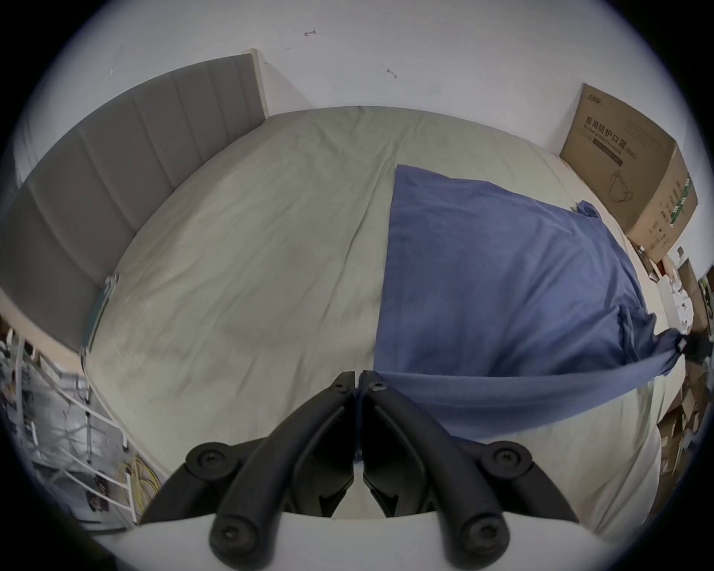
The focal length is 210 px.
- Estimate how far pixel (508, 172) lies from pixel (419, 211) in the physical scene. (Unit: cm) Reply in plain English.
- The distance separating pixel (419, 211) and pixel (508, 172) is roughly 33.3 cm.
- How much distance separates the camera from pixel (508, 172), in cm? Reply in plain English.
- The z-distance from the camera to pixel (508, 172) is 37.0 cm.
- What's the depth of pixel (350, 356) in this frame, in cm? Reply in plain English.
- The distance from the camera to pixel (350, 356) is 17.4 cm.
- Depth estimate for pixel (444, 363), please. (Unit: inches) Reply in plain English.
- From the viewpoint of this photo, pixel (444, 363) is 6.5 in away.
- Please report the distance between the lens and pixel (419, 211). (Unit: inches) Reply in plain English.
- Pixel (419, 211) is at a depth of 10.8 in.
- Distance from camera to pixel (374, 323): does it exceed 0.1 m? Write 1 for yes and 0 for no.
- 1
